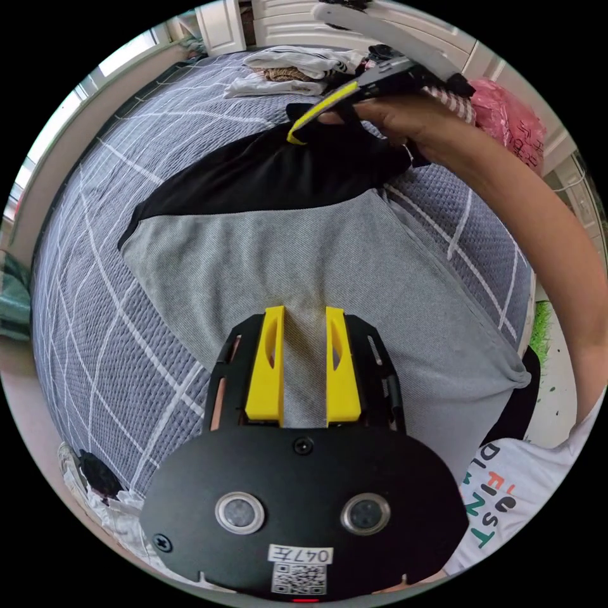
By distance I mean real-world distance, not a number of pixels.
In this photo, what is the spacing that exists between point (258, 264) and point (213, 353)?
0.361ft

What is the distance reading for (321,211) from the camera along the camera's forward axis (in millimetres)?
192

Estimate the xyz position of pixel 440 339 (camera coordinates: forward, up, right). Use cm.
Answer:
(17.4, -3.6, 15.9)

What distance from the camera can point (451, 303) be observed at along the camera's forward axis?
175 millimetres

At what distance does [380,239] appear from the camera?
0.189m

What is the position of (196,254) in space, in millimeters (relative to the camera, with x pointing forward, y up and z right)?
(187, 66, -134)

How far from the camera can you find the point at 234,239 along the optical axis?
18.9 cm

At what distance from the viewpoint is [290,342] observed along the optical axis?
0.584 ft

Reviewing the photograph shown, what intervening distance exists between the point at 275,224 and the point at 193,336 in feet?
0.525

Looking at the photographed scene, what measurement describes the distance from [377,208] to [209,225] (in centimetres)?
21.1

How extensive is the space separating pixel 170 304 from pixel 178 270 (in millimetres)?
44

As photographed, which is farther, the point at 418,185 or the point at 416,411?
the point at 418,185

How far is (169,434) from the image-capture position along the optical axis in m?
0.163

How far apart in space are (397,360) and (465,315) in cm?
11.4

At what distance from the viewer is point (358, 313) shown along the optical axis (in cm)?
18.1

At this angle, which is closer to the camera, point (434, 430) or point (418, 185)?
point (434, 430)

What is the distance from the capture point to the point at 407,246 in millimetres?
187

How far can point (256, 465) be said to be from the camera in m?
0.040

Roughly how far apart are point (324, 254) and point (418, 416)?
22.5cm

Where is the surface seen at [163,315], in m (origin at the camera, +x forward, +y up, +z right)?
(0.181, -0.008, -0.180)
